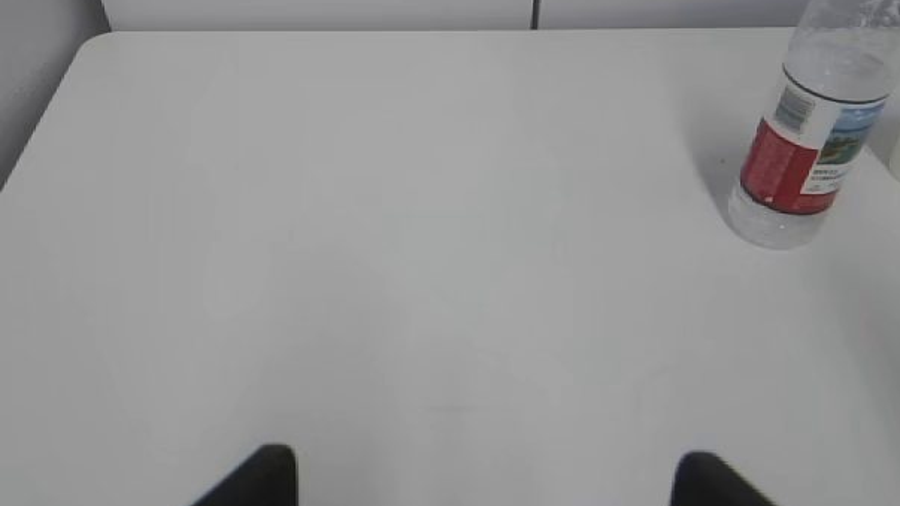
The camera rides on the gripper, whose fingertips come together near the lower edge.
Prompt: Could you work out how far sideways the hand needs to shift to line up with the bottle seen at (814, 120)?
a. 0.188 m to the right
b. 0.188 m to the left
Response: a. 0.188 m to the right

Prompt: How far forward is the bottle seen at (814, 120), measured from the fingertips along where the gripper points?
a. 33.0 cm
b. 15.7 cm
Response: a. 33.0 cm

